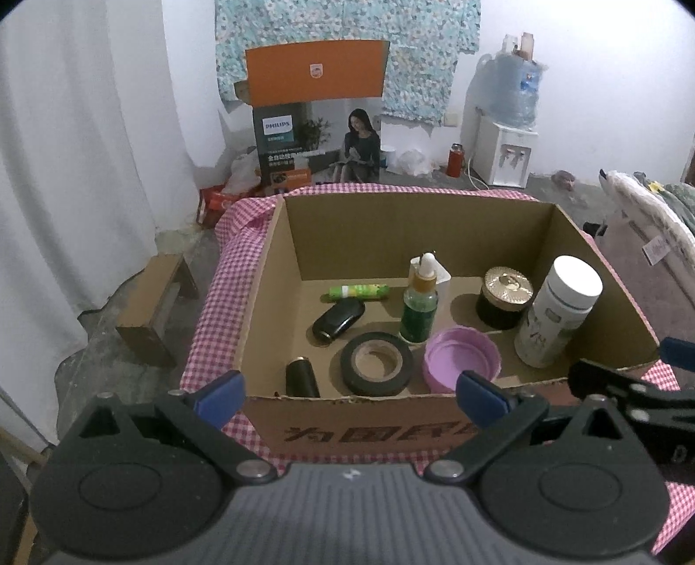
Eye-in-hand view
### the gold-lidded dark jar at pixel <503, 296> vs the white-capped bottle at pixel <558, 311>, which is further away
the gold-lidded dark jar

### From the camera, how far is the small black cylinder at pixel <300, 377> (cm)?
about 27cm

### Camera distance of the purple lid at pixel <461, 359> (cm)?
about 30cm

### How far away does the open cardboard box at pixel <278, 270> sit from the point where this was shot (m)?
about 0.28m

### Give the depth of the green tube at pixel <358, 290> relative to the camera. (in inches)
about 14in

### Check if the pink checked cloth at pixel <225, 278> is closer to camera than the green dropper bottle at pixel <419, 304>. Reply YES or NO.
NO

